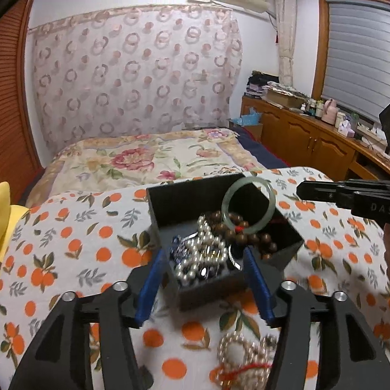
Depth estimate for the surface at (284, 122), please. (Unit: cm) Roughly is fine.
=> 150 centimetres.
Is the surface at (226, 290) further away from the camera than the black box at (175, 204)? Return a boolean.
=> False
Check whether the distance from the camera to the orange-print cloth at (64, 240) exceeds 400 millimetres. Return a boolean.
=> False
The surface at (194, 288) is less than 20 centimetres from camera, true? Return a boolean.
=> True
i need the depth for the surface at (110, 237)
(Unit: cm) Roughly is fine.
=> 22 centimetres.
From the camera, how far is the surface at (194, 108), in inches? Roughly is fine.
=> 76 inches.
